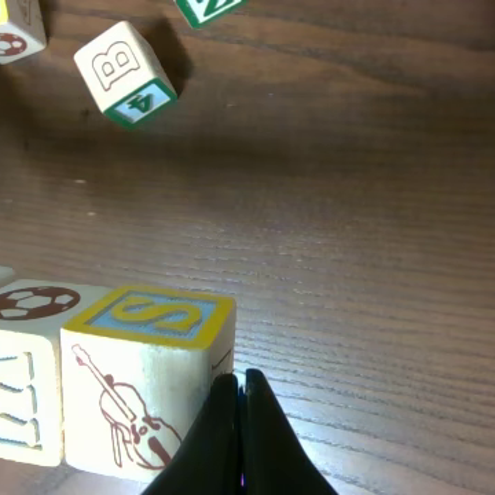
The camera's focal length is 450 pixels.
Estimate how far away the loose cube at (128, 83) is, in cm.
19.1
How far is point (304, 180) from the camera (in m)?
0.203
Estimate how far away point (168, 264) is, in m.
0.217
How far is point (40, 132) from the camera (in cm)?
23.1
